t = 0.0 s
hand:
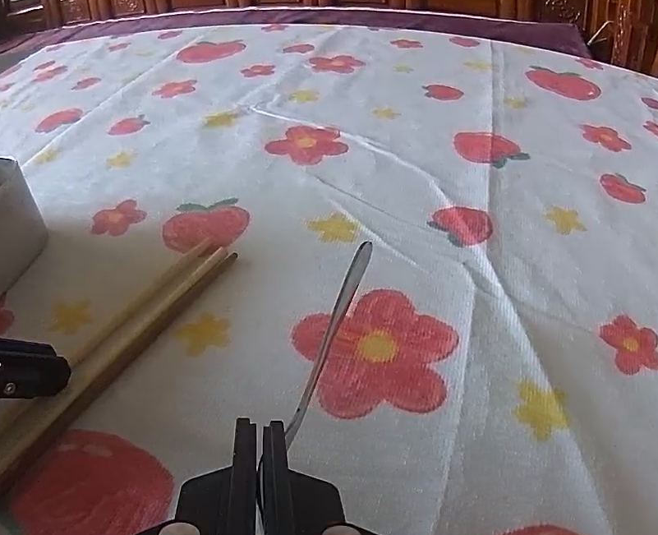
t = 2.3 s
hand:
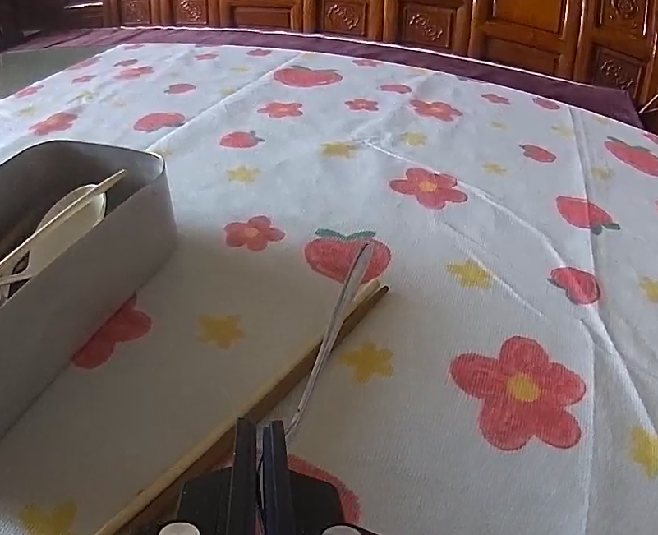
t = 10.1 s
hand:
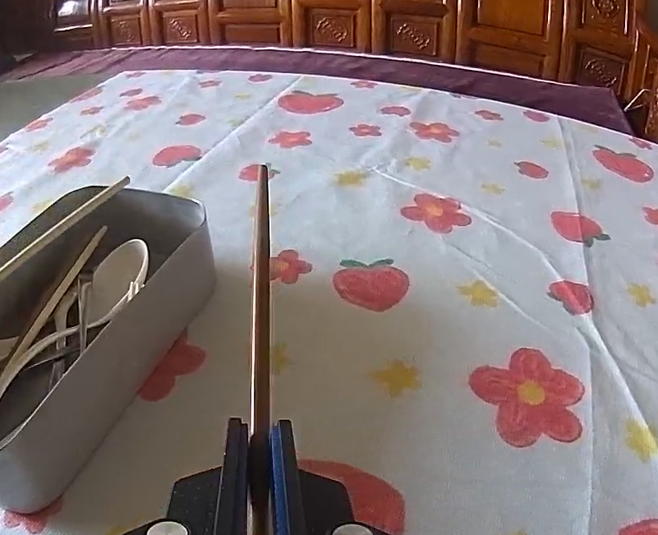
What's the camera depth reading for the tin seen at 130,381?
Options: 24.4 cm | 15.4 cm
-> 24.4 cm
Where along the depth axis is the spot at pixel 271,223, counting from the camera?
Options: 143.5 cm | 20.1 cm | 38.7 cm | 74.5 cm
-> 38.7 cm
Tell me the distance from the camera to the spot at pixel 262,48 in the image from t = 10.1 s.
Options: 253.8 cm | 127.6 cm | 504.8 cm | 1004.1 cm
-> 127.6 cm
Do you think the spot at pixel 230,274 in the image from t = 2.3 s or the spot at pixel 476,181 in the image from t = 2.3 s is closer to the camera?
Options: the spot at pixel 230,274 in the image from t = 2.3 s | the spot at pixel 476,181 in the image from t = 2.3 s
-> the spot at pixel 230,274 in the image from t = 2.3 s
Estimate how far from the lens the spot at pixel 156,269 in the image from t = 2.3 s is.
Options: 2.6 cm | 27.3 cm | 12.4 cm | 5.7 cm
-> 27.3 cm
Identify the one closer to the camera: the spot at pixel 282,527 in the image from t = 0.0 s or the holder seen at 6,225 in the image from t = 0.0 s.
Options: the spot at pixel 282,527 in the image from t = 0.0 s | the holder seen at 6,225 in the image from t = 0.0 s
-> the spot at pixel 282,527 in the image from t = 0.0 s
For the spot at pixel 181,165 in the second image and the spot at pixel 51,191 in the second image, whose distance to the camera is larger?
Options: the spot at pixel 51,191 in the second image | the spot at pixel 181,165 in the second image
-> the spot at pixel 181,165 in the second image
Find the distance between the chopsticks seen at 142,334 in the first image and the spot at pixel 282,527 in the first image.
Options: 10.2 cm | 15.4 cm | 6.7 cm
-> 15.4 cm
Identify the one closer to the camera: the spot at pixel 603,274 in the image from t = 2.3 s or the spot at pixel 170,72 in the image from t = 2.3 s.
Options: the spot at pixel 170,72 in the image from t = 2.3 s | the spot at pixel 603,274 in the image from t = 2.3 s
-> the spot at pixel 603,274 in the image from t = 2.3 s
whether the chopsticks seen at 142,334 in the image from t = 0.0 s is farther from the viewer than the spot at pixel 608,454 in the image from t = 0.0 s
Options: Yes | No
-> Yes
